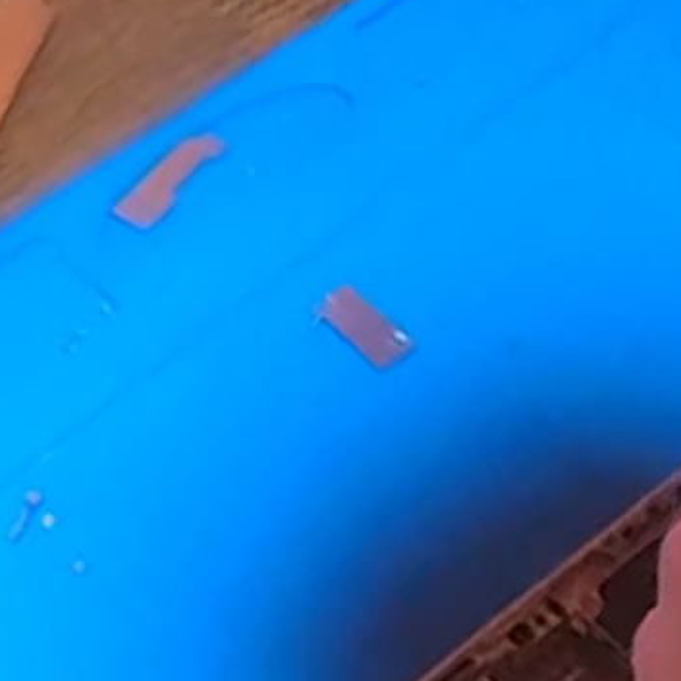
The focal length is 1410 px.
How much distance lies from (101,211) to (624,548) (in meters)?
0.11

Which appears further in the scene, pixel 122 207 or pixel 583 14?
pixel 583 14

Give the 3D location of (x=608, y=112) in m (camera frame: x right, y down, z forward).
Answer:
(0.051, -0.043, 0.267)

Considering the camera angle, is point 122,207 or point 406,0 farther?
point 406,0

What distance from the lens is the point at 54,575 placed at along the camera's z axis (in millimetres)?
207

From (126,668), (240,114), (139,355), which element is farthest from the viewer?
(240,114)

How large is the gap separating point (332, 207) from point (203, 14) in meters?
0.06

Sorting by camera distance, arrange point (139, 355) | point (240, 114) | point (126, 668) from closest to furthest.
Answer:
point (126, 668) < point (139, 355) < point (240, 114)

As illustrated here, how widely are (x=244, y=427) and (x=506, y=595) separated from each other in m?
0.05

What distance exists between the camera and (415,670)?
195 millimetres

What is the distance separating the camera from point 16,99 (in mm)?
269

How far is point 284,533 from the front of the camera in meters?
0.21

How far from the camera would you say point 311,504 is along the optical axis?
0.700ft

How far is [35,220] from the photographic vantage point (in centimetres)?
25.0

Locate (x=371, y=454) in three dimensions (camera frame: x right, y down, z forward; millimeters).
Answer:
(5, 18, 218)

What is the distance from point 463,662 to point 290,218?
9.0cm

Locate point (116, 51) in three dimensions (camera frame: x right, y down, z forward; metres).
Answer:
(-0.045, -0.058, 0.280)

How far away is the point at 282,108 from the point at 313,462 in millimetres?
79

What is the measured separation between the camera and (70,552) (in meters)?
0.21

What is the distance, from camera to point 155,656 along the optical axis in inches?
7.85

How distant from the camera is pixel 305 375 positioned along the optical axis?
229 mm

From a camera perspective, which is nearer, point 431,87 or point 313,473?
point 313,473

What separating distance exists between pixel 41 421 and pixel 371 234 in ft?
0.22
